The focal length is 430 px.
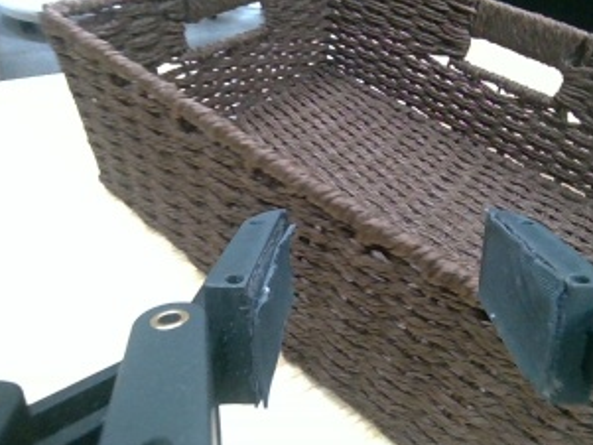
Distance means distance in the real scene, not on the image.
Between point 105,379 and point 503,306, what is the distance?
0.247 ft

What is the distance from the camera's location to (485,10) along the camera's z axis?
31.3 cm

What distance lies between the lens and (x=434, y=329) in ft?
0.501

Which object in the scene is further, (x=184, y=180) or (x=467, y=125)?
(x=467, y=125)

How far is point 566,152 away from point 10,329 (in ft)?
1.277

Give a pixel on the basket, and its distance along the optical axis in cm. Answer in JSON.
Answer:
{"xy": [416, 150], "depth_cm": 35.3}

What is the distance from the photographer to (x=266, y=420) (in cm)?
21.1

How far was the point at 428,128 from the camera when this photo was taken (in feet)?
1.224

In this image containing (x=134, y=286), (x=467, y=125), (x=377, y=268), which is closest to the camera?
(x=377, y=268)

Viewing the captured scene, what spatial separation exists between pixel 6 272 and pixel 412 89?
33.7 cm

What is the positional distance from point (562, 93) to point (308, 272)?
0.847 feet

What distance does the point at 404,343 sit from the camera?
16.7cm

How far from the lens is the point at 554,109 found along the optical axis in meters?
0.311

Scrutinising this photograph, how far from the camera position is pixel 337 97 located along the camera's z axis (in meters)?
0.402

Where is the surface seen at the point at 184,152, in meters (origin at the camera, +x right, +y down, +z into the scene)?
(-0.053, -0.034, 0.212)

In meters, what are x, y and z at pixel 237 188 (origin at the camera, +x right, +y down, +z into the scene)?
(-0.026, -0.016, 0.194)

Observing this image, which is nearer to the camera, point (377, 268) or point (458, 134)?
point (377, 268)

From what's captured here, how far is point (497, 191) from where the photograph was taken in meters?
0.321
